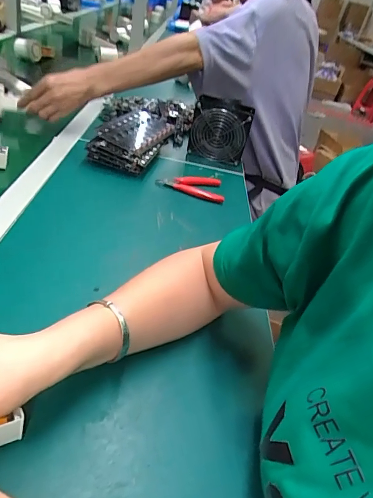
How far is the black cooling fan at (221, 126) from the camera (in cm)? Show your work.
Opposite edges: (233, 100), (218, 164)
Physical size across the view ≈ 13.7 cm
Apparent size = sqrt((233 - 218)^2 + (164 - 100)^2) = 66 px
Focal length ≈ 390 px
Depth = focal length * physical size / apparent size = 390 * 13.7 / 66 = 81.0 cm
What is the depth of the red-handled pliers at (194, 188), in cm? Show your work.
Opposite edges: (156, 181), (224, 199)
Physical size across the view ≈ 12.9 cm
Apparent size = sqrt((224 - 156)^2 + (199 - 181)^2) = 70 px
Depth = focal length * physical size / apparent size = 390 * 12.9 / 70 = 71.9 cm
